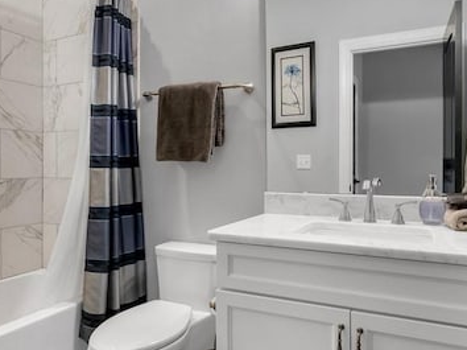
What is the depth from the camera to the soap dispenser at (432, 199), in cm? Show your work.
Opposite edges: (432, 174), (432, 225)
Physical span across the view ≈ 19.3 cm
Span in the image = 225 − 174 = 51 px
Focal length ≈ 410 px
Distance from the camera = focal length × physical span ÷ span in the image = 410 × 19.3 ÷ 51 = 155.2 cm
